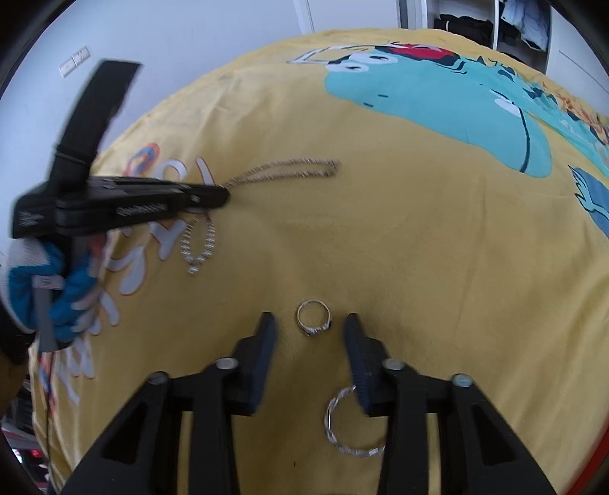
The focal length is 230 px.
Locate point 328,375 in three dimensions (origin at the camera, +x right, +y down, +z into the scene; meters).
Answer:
(0.009, 0.058, 0.108)

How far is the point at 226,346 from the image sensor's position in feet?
0.404

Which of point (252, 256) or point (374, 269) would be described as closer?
point (374, 269)

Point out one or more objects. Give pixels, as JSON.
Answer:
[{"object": "small ring", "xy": [314, 318]}, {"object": "bracelet", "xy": [200, 246]}]

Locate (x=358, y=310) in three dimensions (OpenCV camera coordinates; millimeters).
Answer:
(25, 27, 119)

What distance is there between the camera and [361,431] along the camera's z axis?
0.298 ft

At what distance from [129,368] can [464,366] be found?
0.701 ft

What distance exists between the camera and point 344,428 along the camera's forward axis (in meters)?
0.093

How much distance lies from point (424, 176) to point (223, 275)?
155 millimetres

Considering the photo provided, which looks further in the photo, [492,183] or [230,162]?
[230,162]

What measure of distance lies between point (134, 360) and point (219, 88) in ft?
1.432

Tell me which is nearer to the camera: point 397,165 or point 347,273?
point 347,273

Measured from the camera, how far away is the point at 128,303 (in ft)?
0.472

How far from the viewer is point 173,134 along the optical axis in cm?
26.0

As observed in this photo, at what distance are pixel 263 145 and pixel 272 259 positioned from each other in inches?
4.78

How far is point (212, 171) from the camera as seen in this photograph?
19.3 centimetres

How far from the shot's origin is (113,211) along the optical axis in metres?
0.090

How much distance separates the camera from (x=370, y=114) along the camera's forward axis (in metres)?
0.194
